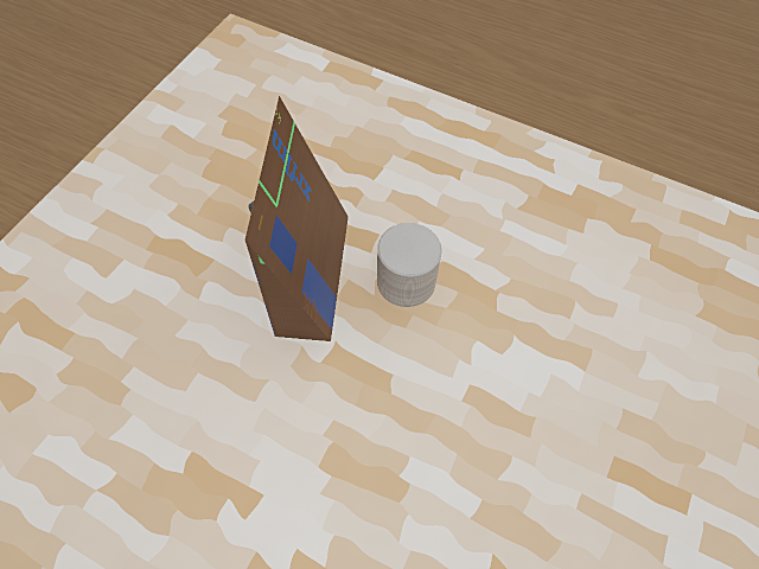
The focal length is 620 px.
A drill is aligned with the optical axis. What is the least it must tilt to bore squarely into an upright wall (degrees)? 60
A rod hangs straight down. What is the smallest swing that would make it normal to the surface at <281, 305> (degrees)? 90
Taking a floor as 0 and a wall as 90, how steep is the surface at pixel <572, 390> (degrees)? 0
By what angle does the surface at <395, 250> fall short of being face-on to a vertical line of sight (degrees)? 0
